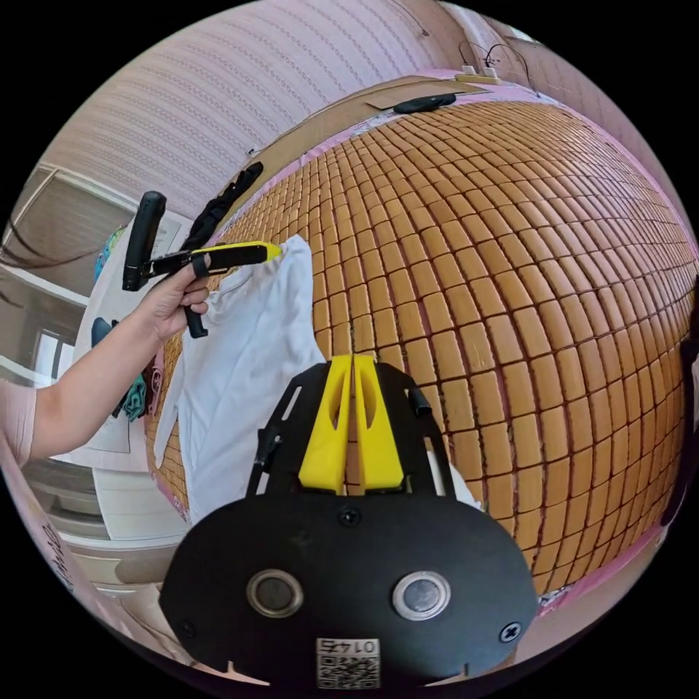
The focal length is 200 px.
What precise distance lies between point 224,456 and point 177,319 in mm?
204

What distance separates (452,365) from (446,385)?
0.017 m

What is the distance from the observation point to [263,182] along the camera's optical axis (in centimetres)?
52.8

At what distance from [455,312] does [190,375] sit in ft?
1.711

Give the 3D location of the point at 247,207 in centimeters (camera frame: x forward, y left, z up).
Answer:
(50.8, 32.6, 48.1)

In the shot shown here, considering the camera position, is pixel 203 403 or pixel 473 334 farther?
pixel 203 403

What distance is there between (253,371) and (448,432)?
246 mm

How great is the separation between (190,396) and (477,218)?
1.898 ft

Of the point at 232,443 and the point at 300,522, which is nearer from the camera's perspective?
the point at 300,522

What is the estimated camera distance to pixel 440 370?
6.00 inches

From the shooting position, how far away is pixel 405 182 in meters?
0.212

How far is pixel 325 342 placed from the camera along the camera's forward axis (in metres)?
0.217

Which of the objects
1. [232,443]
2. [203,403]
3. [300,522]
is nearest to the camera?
[300,522]

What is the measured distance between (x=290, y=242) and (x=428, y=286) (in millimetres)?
205

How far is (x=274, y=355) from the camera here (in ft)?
0.796

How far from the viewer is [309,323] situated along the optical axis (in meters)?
0.225

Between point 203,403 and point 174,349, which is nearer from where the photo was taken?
point 203,403

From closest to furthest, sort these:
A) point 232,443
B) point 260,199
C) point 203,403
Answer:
1. point 232,443
2. point 203,403
3. point 260,199

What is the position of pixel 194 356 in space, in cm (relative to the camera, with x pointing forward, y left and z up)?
(39.7, 35.9, 0.1)

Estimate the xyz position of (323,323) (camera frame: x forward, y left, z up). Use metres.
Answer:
(0.224, 0.028, 0.037)

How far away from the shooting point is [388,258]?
0.200 meters

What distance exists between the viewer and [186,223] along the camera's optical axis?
1167 mm

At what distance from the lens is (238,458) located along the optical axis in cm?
23.0
